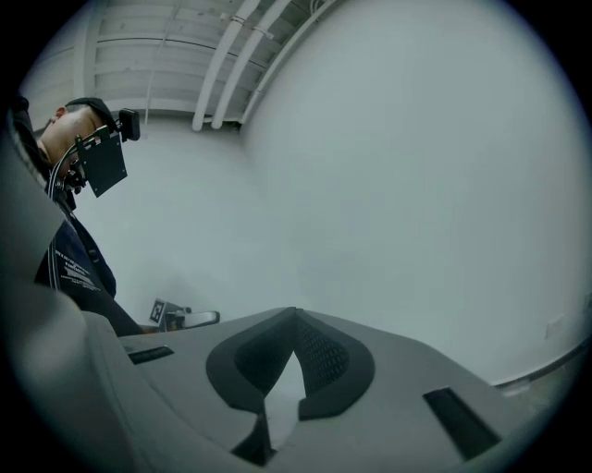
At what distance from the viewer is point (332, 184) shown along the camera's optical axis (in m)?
0.780

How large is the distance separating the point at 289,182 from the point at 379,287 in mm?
921

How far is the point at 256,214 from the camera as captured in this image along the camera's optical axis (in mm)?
1140

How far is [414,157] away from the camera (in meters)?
0.459

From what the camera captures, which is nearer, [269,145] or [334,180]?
[334,180]

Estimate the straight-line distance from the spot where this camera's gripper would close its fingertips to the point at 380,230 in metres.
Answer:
0.664

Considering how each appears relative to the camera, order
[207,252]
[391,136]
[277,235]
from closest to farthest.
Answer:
[391,136], [207,252], [277,235]

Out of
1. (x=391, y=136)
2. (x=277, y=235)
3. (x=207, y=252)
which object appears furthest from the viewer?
(x=277, y=235)

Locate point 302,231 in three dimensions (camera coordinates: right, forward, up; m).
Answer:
(0.036, 0.976, 0.032)

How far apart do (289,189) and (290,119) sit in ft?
1.997

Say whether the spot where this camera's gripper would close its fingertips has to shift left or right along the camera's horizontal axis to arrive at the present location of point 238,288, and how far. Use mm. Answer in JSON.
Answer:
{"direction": "left", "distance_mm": 341}

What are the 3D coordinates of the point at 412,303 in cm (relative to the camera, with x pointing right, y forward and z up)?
(55.4, 52.0, -32.6)

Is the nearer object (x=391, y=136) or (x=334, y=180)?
(x=391, y=136)

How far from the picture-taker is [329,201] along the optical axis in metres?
0.807

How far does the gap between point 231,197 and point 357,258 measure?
3.398 feet

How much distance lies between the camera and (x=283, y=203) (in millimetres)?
1077

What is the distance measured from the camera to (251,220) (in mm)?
1078

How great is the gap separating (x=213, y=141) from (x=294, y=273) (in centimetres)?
163.5

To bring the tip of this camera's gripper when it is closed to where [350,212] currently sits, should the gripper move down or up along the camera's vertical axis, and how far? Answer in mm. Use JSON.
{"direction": "up", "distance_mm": 178}

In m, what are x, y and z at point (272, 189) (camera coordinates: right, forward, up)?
(-0.209, 1.154, 0.396)

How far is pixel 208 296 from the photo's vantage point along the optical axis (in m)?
0.645

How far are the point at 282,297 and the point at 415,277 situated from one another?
786 millimetres

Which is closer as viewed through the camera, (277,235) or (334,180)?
(334,180)

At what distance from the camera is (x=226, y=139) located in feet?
4.529

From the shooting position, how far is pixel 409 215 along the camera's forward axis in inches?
20.41

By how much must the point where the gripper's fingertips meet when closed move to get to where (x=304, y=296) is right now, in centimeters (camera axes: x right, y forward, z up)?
(6.6, 88.6, -39.7)

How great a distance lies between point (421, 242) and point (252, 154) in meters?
1.610
